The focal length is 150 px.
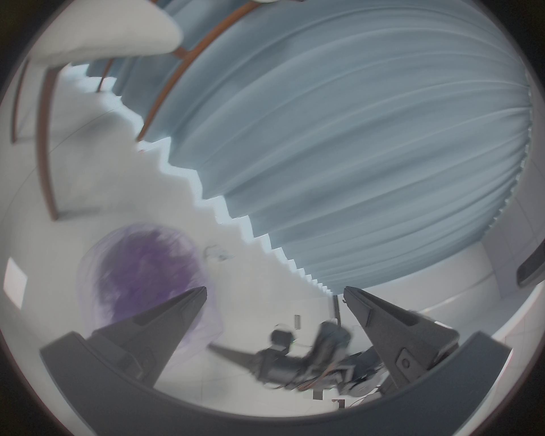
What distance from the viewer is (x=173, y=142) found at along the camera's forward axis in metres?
0.506

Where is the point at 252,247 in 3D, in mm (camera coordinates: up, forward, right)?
(-173, 878, -120)

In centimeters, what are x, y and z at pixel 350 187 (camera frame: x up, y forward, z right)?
(14.3, 61.1, 35.5)

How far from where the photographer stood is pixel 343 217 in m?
0.765

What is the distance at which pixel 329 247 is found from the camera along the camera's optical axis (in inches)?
39.59

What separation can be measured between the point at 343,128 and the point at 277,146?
25.8cm

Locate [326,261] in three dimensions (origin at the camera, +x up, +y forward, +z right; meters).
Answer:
(-0.367, 1.176, 0.460)

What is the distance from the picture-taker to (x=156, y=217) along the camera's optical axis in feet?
1.456

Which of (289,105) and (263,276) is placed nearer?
(289,105)

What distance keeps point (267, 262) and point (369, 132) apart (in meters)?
0.894

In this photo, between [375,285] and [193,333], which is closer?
[193,333]

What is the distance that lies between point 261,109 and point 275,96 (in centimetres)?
6.4

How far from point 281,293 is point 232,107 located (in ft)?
3.497

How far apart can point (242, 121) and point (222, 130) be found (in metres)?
0.076

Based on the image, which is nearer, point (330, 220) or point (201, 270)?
point (201, 270)

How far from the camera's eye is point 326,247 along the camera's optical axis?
1009mm

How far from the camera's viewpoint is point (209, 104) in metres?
0.408

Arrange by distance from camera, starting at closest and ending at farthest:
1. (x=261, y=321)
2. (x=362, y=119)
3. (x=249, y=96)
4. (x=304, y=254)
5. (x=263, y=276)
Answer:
(x=249, y=96)
(x=362, y=119)
(x=261, y=321)
(x=263, y=276)
(x=304, y=254)

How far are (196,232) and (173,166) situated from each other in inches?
12.35

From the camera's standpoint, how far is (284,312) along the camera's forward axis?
91.3 cm

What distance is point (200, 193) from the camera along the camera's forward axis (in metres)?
0.652

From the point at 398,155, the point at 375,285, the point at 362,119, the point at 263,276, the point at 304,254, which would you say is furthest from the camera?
the point at 375,285

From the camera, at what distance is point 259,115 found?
447 mm
